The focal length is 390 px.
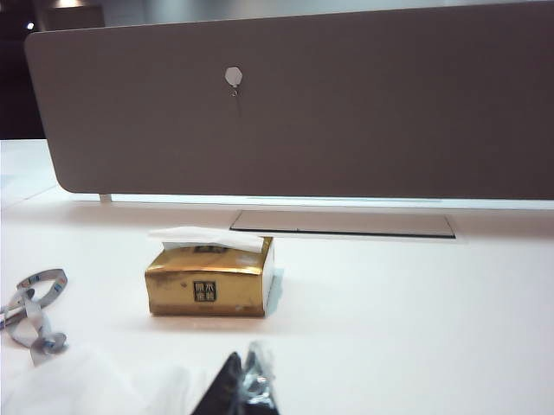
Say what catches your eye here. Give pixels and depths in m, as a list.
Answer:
- tissue box [209,282]: 0.437 m

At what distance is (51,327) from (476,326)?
1.548 ft

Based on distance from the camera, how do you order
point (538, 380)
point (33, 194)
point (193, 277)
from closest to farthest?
point (538, 380), point (193, 277), point (33, 194)

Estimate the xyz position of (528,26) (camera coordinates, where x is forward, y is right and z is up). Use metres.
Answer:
(0.597, 0.374, 0.273)

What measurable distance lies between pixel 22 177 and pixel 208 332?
0.932 m

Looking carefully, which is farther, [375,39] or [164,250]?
[375,39]

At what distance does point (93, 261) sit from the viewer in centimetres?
60.1

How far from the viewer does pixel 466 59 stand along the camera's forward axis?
628 millimetres

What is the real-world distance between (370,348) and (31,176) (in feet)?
3.492

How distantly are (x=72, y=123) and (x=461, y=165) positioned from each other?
2.447 feet

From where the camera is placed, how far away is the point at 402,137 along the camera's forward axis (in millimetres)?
691

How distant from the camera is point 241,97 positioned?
2.341ft

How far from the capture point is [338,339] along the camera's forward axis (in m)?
0.412

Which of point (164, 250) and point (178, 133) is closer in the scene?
point (164, 250)

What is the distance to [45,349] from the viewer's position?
1.312ft

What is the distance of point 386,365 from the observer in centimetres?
37.4

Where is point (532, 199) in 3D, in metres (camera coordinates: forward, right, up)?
(0.697, 0.442, 0.012)

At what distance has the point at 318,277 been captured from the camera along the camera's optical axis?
53.0 cm
